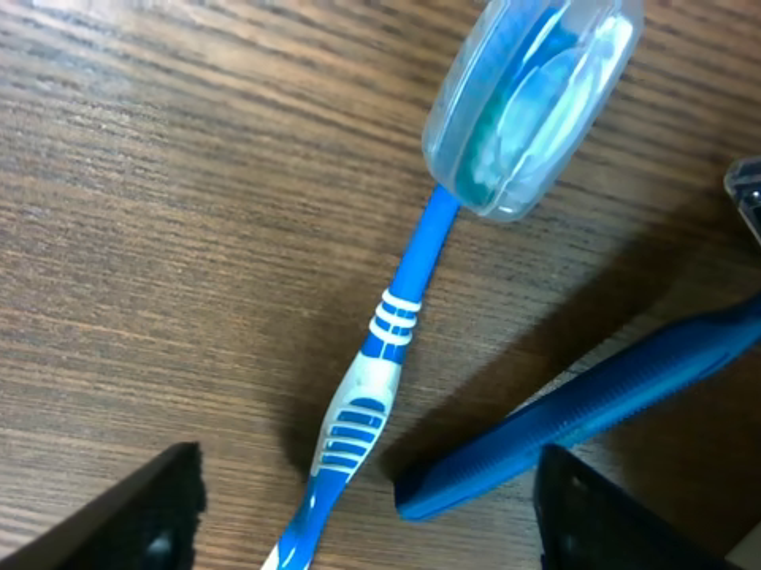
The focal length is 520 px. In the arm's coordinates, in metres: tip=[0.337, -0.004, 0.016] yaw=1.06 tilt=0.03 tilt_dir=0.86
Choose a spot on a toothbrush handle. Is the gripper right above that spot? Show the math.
Toothbrush handle: at (363, 414)
Where the gripper would land: (366, 390)
Error right in the image ≈ -0.001 m
Error up in the image ≈ -0.006 m
Image right, in the arm's axes = (cos(yaw), sin(yaw)) = (cos(1.06), sin(1.06)) = (0.489, 0.872)
Image up, in the arm's axes = (-sin(yaw), cos(yaw)) = (-0.872, 0.489)
Move = error right * image right + error up * image up = -0.001 * (0.489, 0.872) + (-0.006) * (-0.872, 0.489) = (0.005, -0.004) m
New position = tip + move = (0.337, -0.004) + (0.005, -0.004) = (0.342, -0.008) m
Length of the move = sqrt(0.005^2 + (-0.004)^2) = 0.006 m
Lined up (within 0.02 m)? 0.006 < 0.02, so yes
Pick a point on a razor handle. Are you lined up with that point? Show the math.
Razor handle: at (609, 402)
Where the gripper would land: (366, 390)
Error right in the image ≈ 0.050 m
Error up in the image ≈ 0.004 m
Image right, in the arm's axes = (cos(yaw), sin(yaw)) = (cos(1.06), sin(1.06)) = (0.489, 0.872)
Image up, in the arm's axes = (-sin(yaw), cos(yaw)) = (-0.872, 0.489)
Move = error right * image right + error up * image up = 0.050 * (0.489, 0.872) + 0.004 * (-0.872, 0.489) = (0.021, 0.046) m
New position = tip + move = (0.337, -0.004) + (0.021, 0.046) = (0.358, 0.042) m
Length of the move = sqrt(0.021^2 + 0.046^2) = 0.051 m
Lined up (within 0.02 m)? 0.051 >= 0.02, so no
